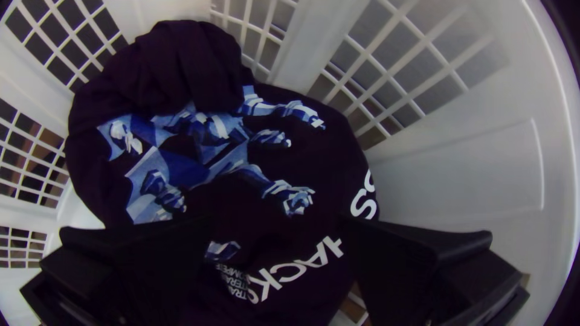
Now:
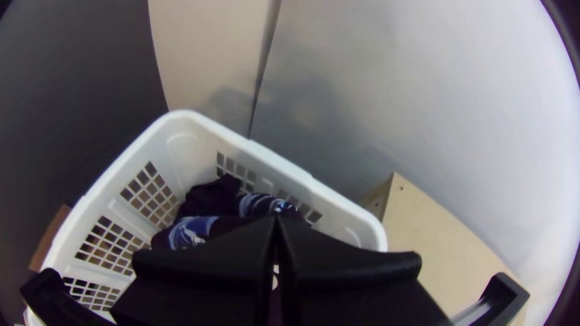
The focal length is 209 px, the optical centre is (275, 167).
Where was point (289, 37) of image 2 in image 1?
out of view
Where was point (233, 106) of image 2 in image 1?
out of view
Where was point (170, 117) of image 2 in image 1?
out of view
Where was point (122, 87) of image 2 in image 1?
out of view
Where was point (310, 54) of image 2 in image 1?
out of view
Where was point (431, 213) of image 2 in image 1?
out of view
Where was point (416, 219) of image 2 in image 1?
out of view
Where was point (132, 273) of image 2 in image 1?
[56, 199]
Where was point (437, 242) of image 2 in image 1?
out of view
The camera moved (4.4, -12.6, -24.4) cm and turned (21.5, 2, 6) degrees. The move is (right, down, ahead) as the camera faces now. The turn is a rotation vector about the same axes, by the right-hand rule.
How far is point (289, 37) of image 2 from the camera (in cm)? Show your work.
Same point in image 1: out of view, so can't triangulate
Depth ≈ 40.2 cm
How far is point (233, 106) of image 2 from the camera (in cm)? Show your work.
Same point in image 1: out of view, so can't triangulate
Depth ≈ 68.6 cm
